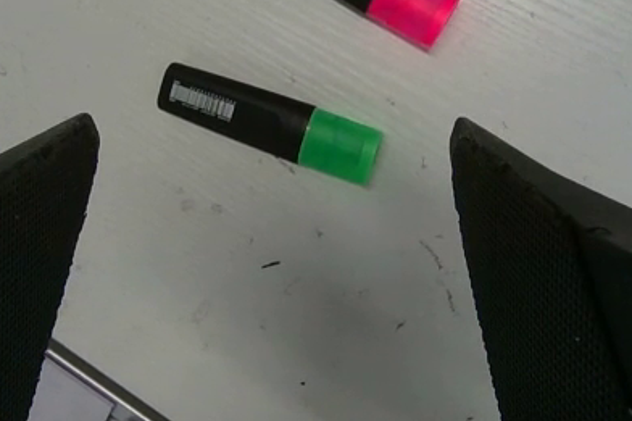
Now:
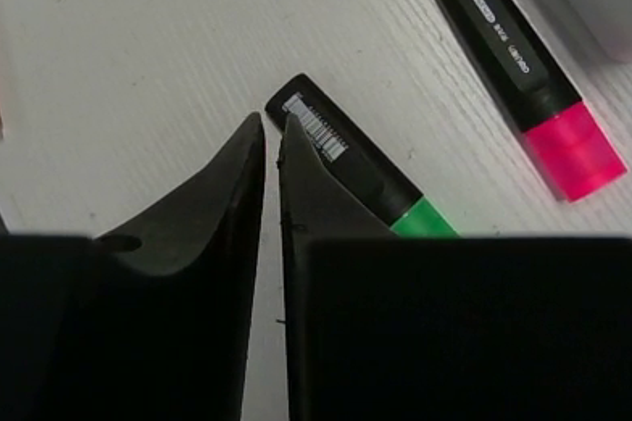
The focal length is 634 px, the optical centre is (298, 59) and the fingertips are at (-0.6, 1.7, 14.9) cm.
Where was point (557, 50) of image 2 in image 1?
out of view
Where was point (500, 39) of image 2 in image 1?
out of view
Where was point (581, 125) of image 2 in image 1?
out of view
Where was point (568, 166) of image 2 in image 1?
[412, 18]
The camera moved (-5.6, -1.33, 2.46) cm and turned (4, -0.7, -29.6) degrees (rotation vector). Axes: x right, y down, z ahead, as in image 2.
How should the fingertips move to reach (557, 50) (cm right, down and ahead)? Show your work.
Match in image 1: out of view, so can't triangulate
Depth by eye ≈ 26.5 cm
Right of the camera = (x - centre x) · depth / focal length = (557 - 298) · 26.5 / 634 = 10.8 cm
Down from the camera = (y - centre y) · depth / focal length = (50 - 59) · 26.5 / 634 = -0.4 cm
From the fingertips = (right, down, depth) - fingertips = (10.8, -0.4, 26.5) - (-0.6, 1.7, 14.9) = (11.4, -2.1, 11.6) cm
Between the fingers? no
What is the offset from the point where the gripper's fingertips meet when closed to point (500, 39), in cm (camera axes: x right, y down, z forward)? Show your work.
Match in image 1: out of view, so can't triangulate
Depth by eye ≈ 25.6 cm
Right of the camera = (x - centre x) · depth / focal length = (500 - 298) · 25.6 / 634 = 8.2 cm
Down from the camera = (y - centre y) · depth / focal length = (39 - 59) · 25.6 / 634 = -0.8 cm
From the fingertips = (right, down, depth) - fingertips = (8.2, -0.8, 25.6) - (-0.6, 1.7, 14.9) = (8.8, -2.5, 10.7) cm
Between the fingers? no
